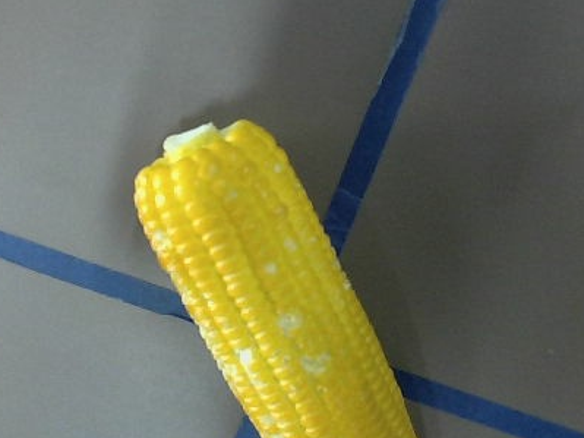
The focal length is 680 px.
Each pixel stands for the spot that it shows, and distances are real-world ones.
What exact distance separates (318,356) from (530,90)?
11.2cm

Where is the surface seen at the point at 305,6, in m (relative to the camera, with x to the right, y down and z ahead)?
(0.004, -0.068, 0.218)

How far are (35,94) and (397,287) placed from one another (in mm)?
139

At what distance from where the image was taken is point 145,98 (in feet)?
0.728

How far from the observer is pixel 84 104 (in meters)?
0.221

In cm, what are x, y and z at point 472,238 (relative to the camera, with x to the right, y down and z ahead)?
(6.2, 0.7, 23.6)

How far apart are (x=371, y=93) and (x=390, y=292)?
0.227 feet

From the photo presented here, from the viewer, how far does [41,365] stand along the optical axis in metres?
0.243

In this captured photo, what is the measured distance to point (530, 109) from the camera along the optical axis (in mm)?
227

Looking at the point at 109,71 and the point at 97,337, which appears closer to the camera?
the point at 109,71

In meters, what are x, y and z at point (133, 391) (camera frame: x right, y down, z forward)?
(-0.058, 0.063, 0.247)

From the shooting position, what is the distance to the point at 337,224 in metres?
0.235

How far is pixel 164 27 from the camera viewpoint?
217 millimetres

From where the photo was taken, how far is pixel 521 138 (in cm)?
22.9

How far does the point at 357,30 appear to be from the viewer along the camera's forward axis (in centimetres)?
22.0

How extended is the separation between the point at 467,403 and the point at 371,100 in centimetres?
11.5

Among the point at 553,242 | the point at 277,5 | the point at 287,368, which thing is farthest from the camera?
the point at 553,242

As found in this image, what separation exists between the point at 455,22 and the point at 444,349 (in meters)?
0.112

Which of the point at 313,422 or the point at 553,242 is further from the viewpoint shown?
the point at 553,242

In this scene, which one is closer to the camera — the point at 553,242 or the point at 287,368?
the point at 287,368

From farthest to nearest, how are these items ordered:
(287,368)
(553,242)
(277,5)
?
(553,242) → (277,5) → (287,368)

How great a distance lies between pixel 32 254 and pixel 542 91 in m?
0.180

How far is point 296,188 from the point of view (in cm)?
19.7
